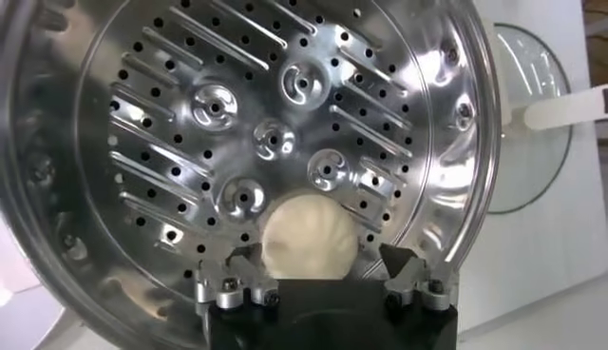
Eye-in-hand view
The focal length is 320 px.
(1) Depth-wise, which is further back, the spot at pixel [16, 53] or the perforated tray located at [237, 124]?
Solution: the perforated tray located at [237, 124]
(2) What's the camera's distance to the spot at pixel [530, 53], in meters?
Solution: 0.488 m
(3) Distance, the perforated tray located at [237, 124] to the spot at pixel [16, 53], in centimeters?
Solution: 13.2 cm
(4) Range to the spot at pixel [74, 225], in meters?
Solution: 0.225 m
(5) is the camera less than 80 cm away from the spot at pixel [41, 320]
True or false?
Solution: true
